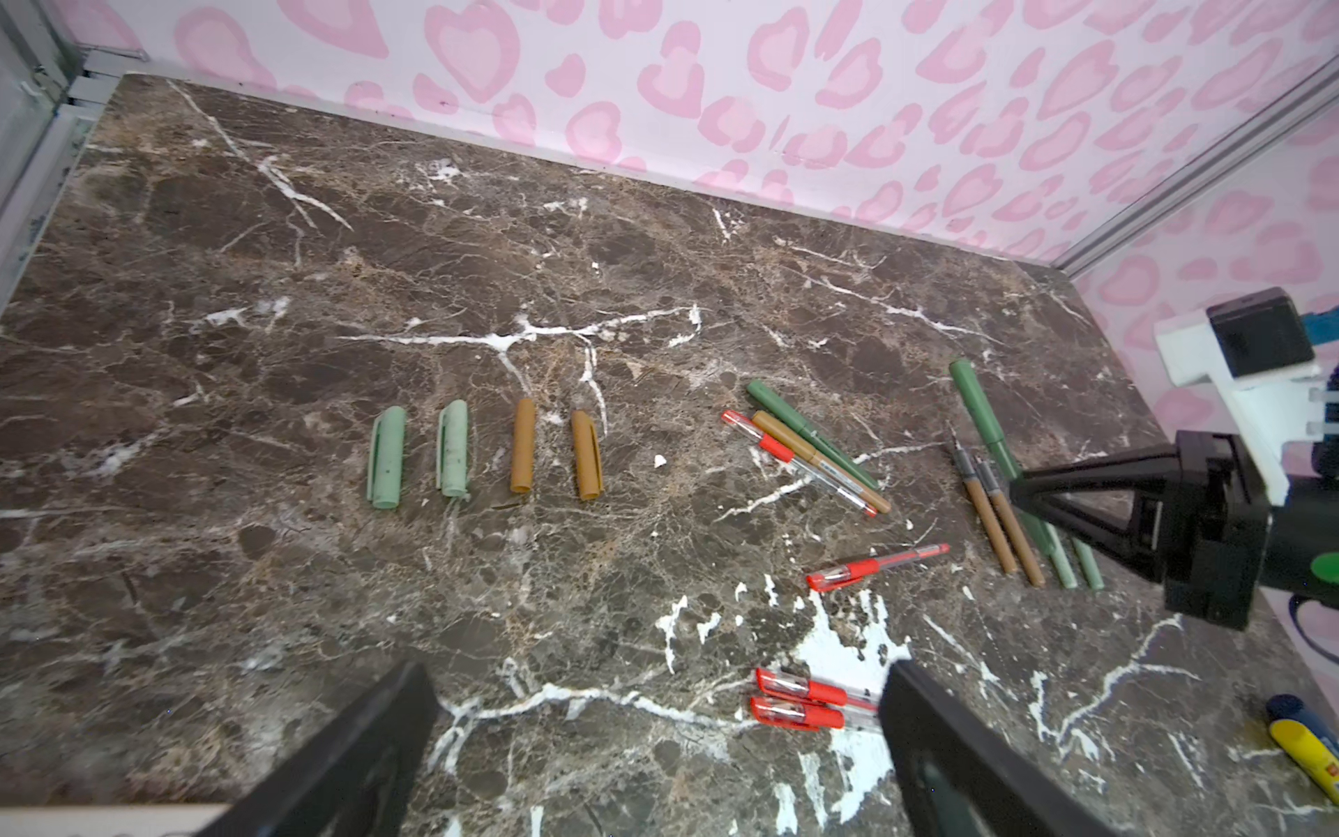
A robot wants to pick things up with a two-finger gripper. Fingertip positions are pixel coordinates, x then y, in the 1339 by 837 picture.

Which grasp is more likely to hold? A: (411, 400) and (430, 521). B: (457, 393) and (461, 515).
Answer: B

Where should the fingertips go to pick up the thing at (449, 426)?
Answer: [[441, 395], [463, 513]]

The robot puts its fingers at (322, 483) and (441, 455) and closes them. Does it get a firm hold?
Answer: No

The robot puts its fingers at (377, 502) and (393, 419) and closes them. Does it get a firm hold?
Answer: No

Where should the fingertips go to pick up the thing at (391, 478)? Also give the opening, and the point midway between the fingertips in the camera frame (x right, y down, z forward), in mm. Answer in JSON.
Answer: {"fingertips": [[347, 460], [423, 458]], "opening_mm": 40, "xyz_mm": [-161, 24, 282]}

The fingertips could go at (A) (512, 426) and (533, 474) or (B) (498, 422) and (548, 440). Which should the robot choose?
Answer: B

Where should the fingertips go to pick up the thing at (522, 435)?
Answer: [[495, 448], [549, 452]]

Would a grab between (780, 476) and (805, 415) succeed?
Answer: Yes

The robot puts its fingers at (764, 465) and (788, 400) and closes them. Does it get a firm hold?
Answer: Yes

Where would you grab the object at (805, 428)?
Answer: [[776, 484], [798, 398]]

